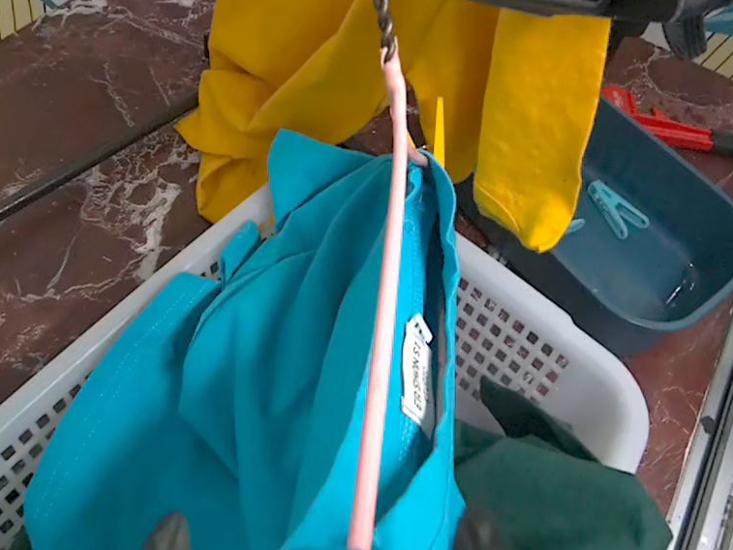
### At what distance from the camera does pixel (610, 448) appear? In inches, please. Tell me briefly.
Looks like 15.0 inches.

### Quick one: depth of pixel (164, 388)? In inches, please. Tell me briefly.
Around 14.5 inches.

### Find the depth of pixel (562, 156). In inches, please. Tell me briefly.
Depth: 11.2 inches.

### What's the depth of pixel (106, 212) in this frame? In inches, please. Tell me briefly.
Pixel (106, 212) sits about 21.1 inches away.

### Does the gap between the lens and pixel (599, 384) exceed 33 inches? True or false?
False

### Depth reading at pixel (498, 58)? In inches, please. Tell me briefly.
It's about 10.5 inches away.

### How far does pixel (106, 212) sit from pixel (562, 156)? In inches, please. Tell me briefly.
Looks like 15.6 inches.

